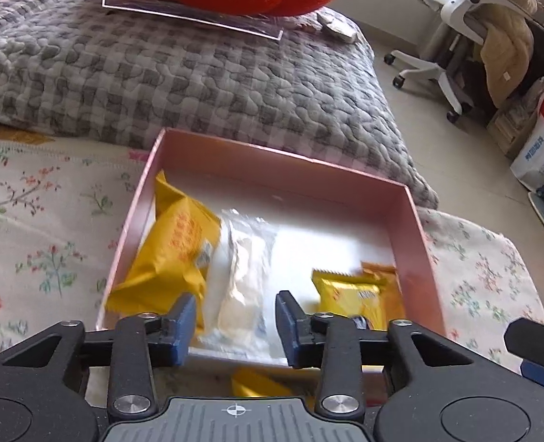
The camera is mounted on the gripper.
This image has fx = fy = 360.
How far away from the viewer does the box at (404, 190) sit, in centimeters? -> about 35.3 cm
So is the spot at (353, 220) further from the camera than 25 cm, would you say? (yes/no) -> yes
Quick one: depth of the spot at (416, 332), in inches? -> about 3.6 in
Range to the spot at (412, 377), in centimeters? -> about 6.8 cm
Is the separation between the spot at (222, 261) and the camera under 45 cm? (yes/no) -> yes
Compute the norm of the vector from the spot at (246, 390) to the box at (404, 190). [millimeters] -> about 257 mm
